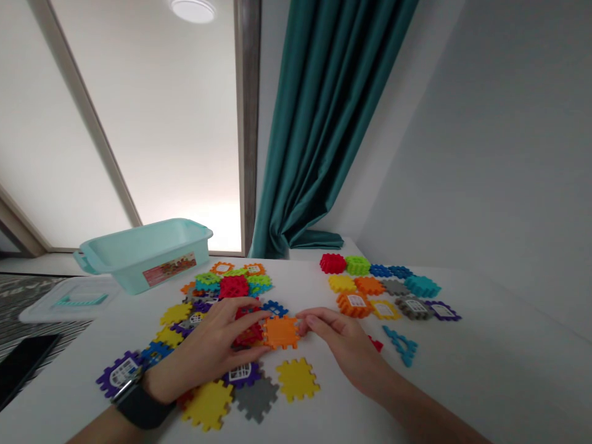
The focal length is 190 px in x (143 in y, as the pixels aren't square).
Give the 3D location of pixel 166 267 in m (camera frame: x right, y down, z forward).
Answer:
(-0.293, 0.138, 0.399)

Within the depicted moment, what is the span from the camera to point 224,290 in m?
0.40

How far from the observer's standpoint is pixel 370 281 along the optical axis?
49.4 centimetres

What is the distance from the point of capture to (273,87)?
77.7 cm

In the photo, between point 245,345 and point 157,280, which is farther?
point 157,280

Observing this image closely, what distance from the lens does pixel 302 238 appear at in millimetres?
1141

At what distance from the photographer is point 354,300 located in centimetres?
40.8

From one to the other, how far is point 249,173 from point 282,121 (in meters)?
0.36

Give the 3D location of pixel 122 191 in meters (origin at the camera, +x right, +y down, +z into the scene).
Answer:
(-1.079, -0.253, 1.052)

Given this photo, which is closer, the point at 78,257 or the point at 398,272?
the point at 78,257

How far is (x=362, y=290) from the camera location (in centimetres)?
46.3

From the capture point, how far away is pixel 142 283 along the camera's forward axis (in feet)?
1.19

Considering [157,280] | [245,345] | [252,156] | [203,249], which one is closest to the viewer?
[245,345]

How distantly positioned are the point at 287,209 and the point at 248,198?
24.8 cm

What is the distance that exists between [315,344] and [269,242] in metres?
0.85

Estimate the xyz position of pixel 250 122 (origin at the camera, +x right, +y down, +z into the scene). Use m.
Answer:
(-0.200, -0.580, 0.817)

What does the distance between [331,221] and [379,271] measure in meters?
0.69

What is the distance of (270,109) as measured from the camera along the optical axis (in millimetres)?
810

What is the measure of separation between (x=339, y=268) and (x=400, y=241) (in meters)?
0.91

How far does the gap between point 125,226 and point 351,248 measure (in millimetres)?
1470

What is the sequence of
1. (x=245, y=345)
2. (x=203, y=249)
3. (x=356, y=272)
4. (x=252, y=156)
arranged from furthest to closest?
(x=252, y=156) > (x=356, y=272) > (x=203, y=249) > (x=245, y=345)

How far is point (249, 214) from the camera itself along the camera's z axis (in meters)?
1.14

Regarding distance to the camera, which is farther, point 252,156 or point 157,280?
point 252,156
